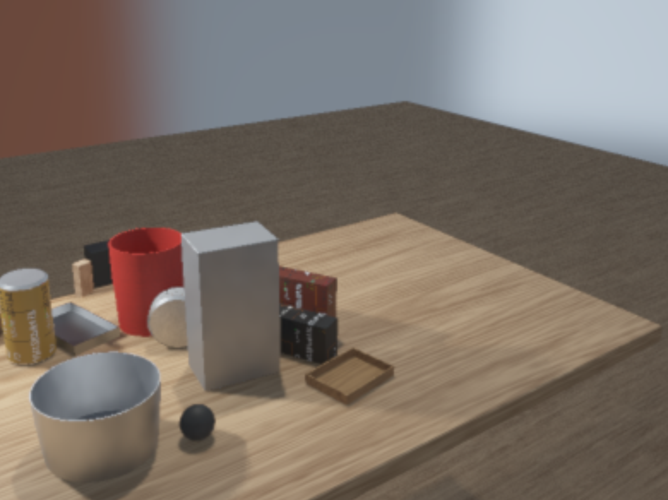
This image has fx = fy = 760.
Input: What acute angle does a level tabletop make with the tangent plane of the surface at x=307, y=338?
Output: 90 deg
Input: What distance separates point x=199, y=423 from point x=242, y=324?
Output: 15.5 centimeters
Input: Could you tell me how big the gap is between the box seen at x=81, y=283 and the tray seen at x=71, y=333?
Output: 4.5 centimeters
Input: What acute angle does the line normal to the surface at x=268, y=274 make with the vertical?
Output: 90 deg
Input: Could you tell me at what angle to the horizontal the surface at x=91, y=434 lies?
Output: 87 deg
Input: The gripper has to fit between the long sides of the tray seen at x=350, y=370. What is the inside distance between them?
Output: 7.2 centimeters
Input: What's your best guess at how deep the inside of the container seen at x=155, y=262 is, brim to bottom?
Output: 13.0 centimeters
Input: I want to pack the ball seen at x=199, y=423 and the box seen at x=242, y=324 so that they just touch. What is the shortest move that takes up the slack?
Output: 7.7 centimeters
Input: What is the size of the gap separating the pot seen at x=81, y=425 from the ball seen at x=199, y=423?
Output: 2.2 centimeters
